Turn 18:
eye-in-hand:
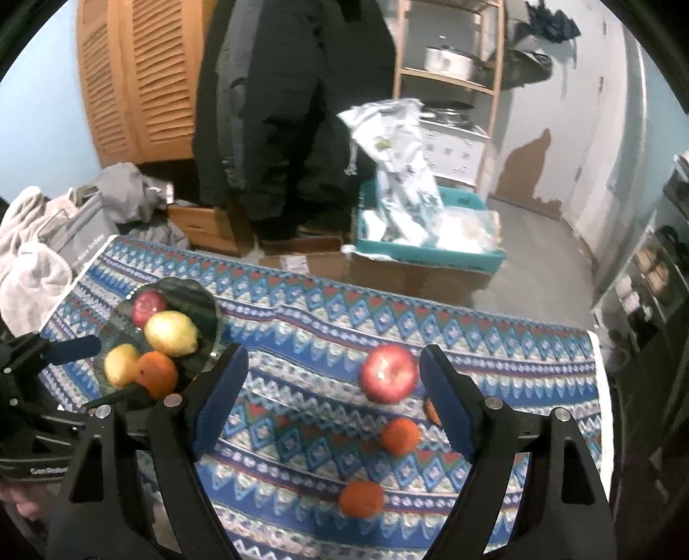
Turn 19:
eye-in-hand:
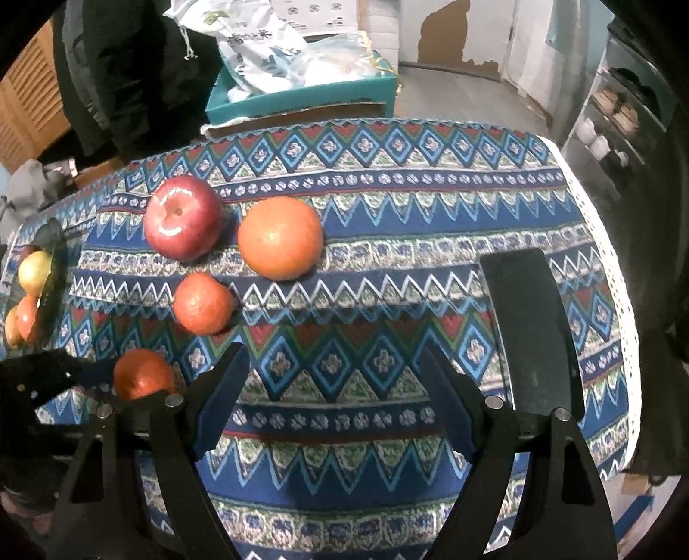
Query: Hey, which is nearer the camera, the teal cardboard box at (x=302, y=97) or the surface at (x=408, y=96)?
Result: teal cardboard box at (x=302, y=97)
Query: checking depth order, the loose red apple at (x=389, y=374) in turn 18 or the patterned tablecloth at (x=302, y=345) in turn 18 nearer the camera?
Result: loose red apple
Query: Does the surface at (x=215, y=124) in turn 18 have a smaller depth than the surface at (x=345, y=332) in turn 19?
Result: no
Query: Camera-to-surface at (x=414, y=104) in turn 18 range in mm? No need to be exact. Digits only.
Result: 510
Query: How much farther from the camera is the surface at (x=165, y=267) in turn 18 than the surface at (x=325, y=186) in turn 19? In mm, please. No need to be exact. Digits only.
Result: 219
